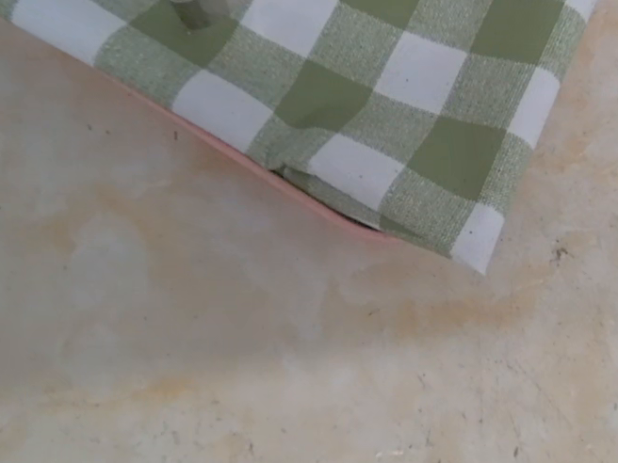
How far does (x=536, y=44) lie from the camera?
194mm

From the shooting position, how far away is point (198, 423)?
8.12 inches

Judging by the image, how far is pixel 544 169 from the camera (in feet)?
0.709

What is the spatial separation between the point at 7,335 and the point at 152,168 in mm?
63

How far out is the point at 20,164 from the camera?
22.2cm

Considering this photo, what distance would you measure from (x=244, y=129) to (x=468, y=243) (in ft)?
0.253

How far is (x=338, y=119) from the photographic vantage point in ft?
0.677

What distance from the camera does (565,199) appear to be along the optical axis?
0.701 ft

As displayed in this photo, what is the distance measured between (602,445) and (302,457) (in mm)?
101

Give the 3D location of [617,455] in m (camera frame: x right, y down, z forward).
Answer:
(0.106, 0.072, 0.199)

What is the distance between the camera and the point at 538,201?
214 mm

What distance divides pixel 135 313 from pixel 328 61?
0.098 m

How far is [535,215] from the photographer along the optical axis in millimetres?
213

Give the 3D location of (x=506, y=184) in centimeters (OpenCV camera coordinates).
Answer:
(6.1, -1.3, 18.5)

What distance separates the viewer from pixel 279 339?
0.209 meters

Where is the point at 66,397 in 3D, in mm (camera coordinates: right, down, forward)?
(-70, 48, 209)

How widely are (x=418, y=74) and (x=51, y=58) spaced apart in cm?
12.0

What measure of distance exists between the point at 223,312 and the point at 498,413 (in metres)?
0.096
